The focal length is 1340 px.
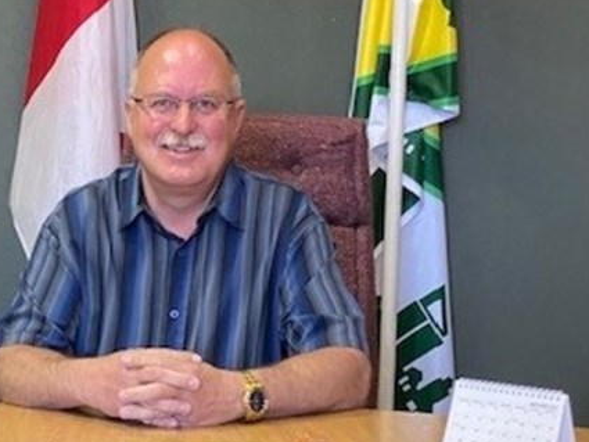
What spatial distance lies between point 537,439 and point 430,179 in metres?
1.40

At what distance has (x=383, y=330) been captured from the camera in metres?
2.70

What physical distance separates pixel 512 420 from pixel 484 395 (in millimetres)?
42

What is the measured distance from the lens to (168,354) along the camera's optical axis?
1.75m

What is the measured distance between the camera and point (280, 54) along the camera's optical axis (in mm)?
2868

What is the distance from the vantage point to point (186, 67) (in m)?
2.14

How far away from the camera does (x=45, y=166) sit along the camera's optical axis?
2658 mm

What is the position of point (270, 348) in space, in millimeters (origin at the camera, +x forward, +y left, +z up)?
(2165, 38, -204)

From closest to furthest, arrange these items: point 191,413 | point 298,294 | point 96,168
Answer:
point 191,413, point 298,294, point 96,168

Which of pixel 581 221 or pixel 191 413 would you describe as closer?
pixel 191 413

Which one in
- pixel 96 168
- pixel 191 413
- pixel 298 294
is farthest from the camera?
pixel 96 168

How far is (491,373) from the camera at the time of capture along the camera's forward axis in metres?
2.96

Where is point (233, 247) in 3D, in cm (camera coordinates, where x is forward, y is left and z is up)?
(216, 10, -4)

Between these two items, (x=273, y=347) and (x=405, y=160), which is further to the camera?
(x=405, y=160)

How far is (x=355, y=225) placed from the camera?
2.37 metres

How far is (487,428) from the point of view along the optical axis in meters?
1.50

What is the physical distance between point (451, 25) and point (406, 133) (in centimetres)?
24

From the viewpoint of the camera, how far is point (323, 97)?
2883mm

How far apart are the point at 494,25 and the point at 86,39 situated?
2.89ft

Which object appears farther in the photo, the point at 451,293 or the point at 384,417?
the point at 451,293

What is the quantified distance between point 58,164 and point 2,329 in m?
0.69

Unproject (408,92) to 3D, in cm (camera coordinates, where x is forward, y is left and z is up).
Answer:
(279, -23, 27)

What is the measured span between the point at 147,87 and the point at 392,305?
783mm
